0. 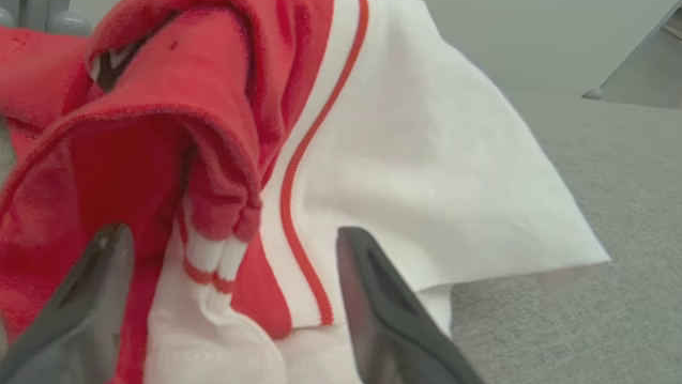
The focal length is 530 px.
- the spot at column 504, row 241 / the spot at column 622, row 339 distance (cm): 9.0
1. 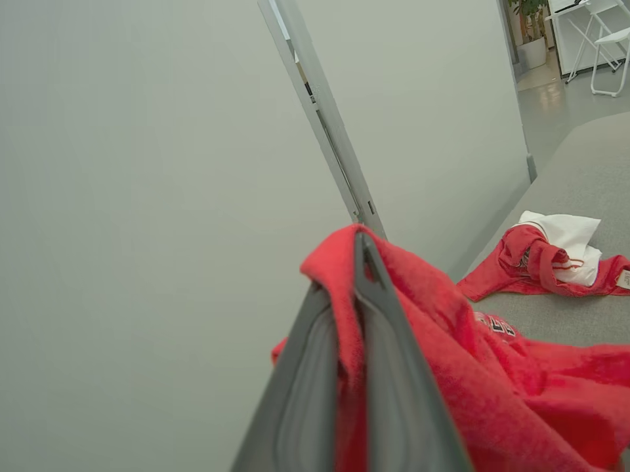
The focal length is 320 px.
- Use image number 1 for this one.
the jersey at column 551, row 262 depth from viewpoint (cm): 42.6
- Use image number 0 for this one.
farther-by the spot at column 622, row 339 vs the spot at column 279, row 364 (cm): 11.5
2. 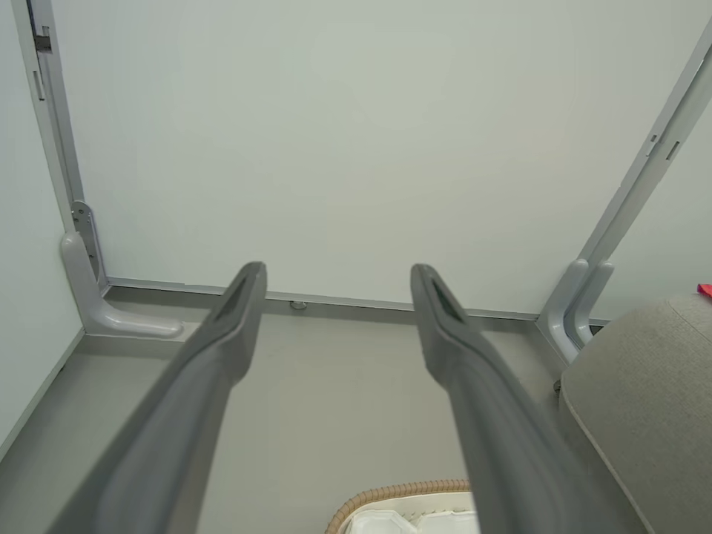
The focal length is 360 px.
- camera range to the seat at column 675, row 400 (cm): 45.1
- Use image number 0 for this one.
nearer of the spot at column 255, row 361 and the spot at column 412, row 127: spot at column 255, row 361
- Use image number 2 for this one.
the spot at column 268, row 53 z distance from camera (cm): 52.7
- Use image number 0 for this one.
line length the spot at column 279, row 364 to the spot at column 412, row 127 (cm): 9.5
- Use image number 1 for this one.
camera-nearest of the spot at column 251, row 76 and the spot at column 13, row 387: spot at column 13, row 387
